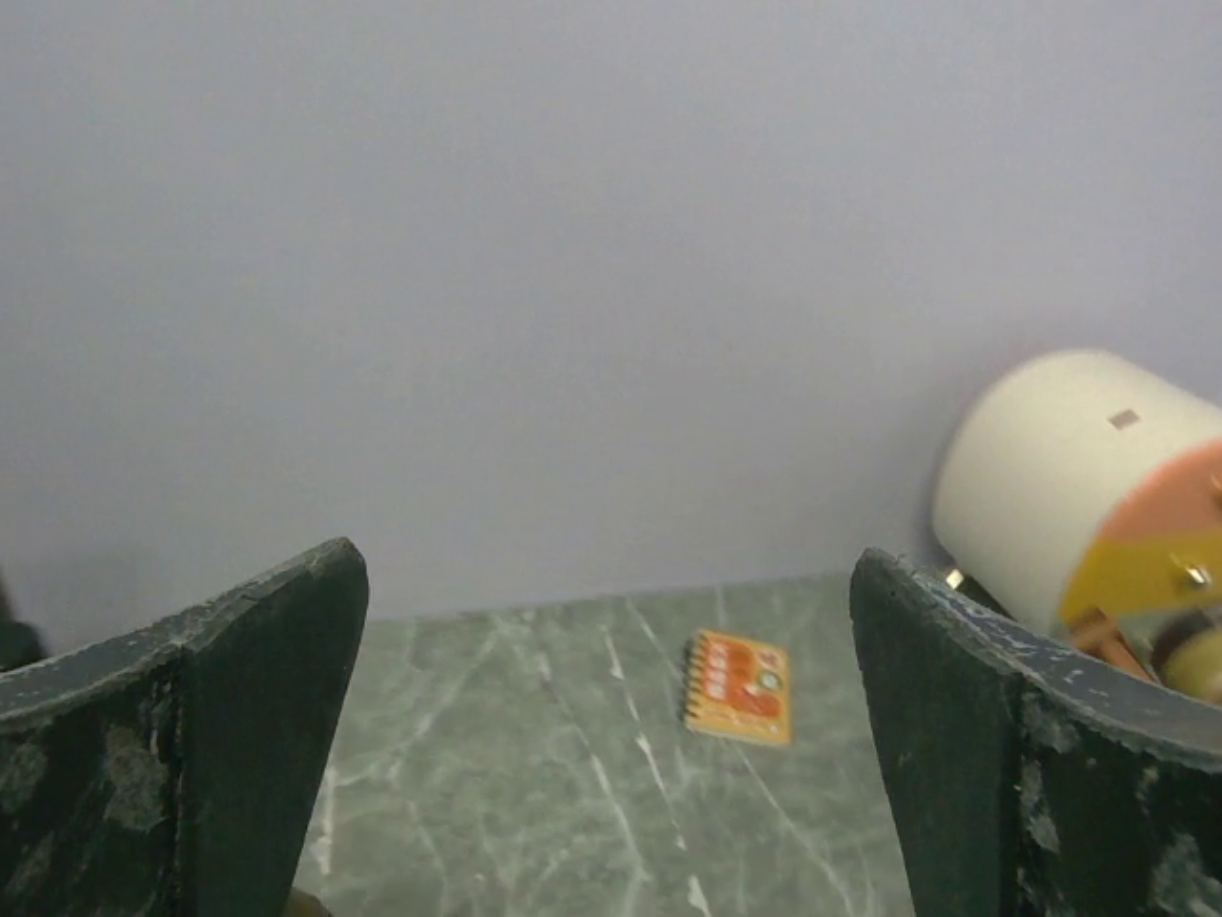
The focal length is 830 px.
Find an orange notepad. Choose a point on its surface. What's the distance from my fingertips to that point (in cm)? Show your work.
Where the fingertips would meet: pixel (605, 561), depth ~ 14.9 cm
Orange notepad: pixel (739, 707), depth ~ 64.3 cm
Ahead = object depth - fingertip depth = 64.3 - 14.9 = 49.4 cm
Right of the fingertips ~ 8.5 cm
Down from the fingertips ~ 17.3 cm
Straight-line distance = sqrt(ahead**2 + right**2 + down**2) = sqrt(49.4**2 + 8.5**2 + 17.3**2) = 53.0 cm
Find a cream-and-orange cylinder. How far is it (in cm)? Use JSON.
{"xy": [1116, 495], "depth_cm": 59.9}
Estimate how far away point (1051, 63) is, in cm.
61.0
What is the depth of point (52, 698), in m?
0.08
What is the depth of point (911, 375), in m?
0.72
